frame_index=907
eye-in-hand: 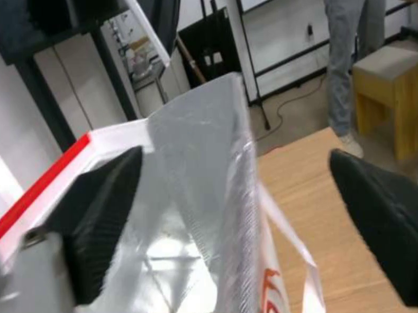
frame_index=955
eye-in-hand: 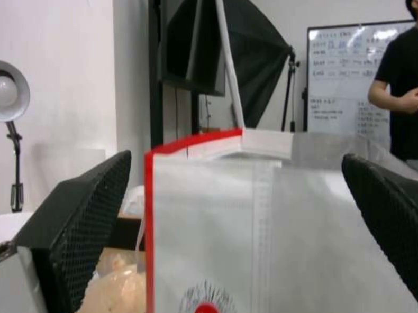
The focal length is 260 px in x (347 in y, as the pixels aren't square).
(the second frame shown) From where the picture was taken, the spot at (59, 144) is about 0.92 metres away.
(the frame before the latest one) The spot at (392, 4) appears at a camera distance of 2.29 metres.
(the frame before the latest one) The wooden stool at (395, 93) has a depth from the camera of 1.36 metres.
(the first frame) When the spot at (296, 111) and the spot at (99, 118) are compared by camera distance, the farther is the spot at (296, 111).
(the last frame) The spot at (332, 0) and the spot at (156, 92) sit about 2.09 metres from each other.
